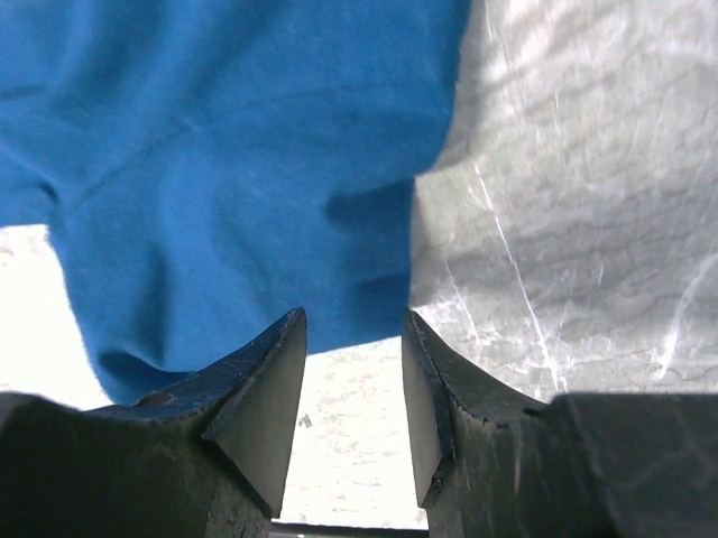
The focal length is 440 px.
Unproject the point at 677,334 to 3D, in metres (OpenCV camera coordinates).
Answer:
(0.103, 0.023, 0.146)

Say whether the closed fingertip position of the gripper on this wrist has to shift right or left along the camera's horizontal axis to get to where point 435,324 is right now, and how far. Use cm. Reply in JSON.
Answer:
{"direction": "right", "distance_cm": 3.2}

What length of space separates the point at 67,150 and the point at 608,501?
233 mm

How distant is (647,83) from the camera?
0.123 meters

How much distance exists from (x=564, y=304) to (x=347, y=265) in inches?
3.13

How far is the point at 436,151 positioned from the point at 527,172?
0.100ft

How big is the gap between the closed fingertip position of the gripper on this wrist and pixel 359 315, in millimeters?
28

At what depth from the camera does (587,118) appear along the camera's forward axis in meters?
0.132

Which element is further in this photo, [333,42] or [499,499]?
[333,42]

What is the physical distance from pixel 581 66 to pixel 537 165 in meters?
0.030

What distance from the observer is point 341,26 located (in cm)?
14.2

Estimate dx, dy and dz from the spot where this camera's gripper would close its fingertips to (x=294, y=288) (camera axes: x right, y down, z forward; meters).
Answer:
(-0.024, -0.010, 0.025)

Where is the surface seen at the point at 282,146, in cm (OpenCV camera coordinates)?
(-3.1, -4.3, 15.7)

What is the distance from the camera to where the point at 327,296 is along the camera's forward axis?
17.4 cm

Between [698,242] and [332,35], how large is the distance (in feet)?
0.435

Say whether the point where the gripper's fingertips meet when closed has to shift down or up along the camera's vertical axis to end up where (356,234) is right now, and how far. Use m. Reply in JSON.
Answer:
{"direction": "up", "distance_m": 0.030}

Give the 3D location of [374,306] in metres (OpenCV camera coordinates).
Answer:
(0.002, 0.016, 0.175)

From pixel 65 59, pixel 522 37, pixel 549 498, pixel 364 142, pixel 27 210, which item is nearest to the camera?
pixel 549 498

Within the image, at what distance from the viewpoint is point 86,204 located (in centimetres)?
20.0

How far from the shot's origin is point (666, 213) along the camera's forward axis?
5.26 inches

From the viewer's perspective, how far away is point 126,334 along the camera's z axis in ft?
0.665

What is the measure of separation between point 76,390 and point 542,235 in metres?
0.301

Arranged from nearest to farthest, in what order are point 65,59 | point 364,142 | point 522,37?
point 522,37, point 364,142, point 65,59

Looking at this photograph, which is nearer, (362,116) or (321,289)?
(362,116)

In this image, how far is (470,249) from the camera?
0.160 m

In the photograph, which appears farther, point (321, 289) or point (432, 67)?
point (321, 289)

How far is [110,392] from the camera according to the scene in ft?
0.677
